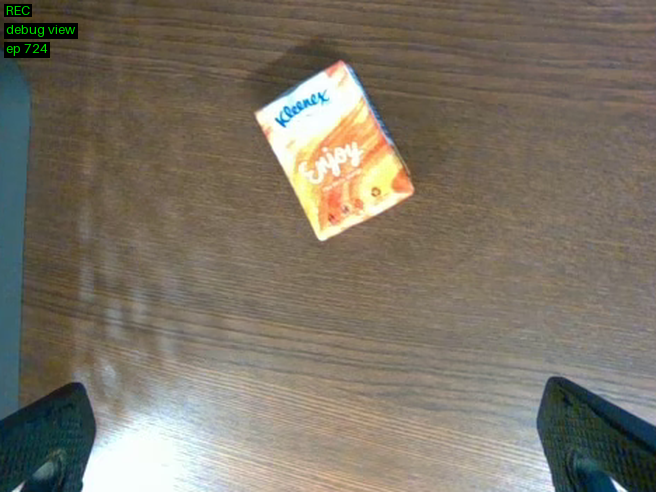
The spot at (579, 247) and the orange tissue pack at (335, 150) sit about 0.132 m from each other.
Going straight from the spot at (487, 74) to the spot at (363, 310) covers 0.140 m.
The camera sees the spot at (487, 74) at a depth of 0.229 m.
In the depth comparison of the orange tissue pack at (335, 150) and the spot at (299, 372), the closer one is the orange tissue pack at (335, 150).
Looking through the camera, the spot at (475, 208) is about 0.239 m away.
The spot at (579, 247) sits 0.230 m from the camera.
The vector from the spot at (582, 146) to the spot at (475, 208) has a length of 0.058 m.
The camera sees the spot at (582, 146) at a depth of 0.224 m.
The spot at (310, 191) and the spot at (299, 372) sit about 0.113 m from each other.
